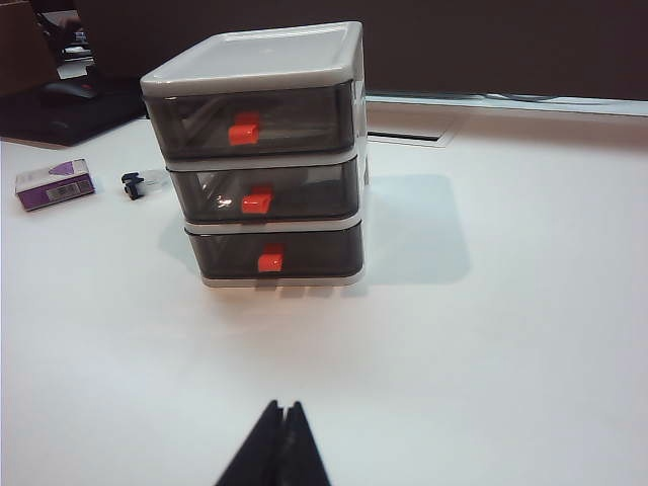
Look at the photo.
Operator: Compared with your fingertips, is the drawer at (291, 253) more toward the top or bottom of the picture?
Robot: The drawer at (291, 253) is closer to the top edge than the fingertips.
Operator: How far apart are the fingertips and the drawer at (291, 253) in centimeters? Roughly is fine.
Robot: From the fingertips, the distance to the drawer at (291, 253) comes to 25 cm.
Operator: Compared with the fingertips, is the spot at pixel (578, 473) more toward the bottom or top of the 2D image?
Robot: The spot at pixel (578, 473) is closer to the bottom edge than the fingertips.
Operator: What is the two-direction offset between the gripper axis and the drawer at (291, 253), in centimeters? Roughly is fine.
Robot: To center the drawer at (291, 253) on the tool axis, the gripper moves 2 cm left and 11 cm down.
